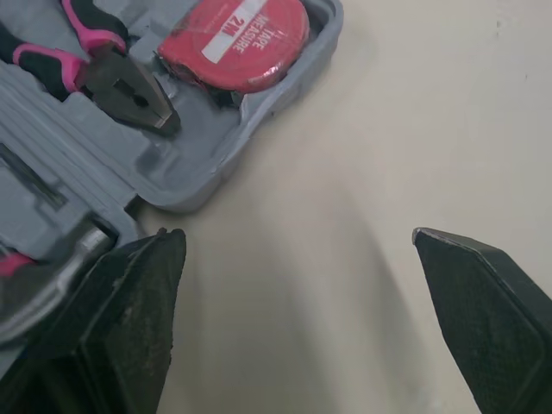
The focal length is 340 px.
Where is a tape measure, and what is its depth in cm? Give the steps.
Location: (237, 44)
Opposite edges: (159, 47), (304, 47)
Apparent size = 304 - 159 = 145 px
Actual size ≈ 6.5 cm
Depth = focal length * actual size / apparent size = 340 * 6.5 / 145 = 15.2 cm
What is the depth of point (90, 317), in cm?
5.4
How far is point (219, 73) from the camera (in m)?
0.14
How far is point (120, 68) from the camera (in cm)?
15.2
